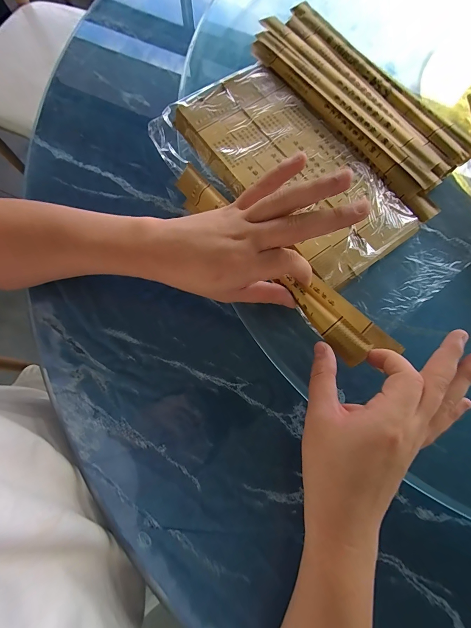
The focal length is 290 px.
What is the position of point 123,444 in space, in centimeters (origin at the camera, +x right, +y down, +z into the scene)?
(-11.4, 13.3, 29.5)

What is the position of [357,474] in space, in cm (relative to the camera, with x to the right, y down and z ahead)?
(8.2, 10.8, 19.5)

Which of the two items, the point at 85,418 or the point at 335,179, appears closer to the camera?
the point at 335,179

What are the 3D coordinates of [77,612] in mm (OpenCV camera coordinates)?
(-122, 230, 224)

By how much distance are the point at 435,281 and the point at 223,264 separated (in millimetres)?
216

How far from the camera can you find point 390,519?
28.5 cm

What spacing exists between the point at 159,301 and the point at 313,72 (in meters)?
0.310

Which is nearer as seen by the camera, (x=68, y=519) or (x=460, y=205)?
(x=68, y=519)

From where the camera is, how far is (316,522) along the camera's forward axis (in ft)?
0.683

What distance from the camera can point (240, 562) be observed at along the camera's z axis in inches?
10.68

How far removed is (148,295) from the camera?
33.3 cm

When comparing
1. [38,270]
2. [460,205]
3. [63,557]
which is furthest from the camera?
[460,205]

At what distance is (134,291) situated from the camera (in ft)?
1.091

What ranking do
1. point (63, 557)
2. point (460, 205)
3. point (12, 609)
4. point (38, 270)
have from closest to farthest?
1. point (12, 609)
2. point (63, 557)
3. point (38, 270)
4. point (460, 205)

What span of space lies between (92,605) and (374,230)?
41.6cm

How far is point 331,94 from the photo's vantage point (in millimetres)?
319

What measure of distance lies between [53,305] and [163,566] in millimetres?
402

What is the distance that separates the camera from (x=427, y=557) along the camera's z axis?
27.5 centimetres

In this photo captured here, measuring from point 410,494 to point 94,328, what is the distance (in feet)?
1.211

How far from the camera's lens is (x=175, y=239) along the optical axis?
24.3 cm

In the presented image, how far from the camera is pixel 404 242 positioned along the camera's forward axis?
311 millimetres

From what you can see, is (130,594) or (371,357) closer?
(371,357)

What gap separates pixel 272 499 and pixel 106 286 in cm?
28.6
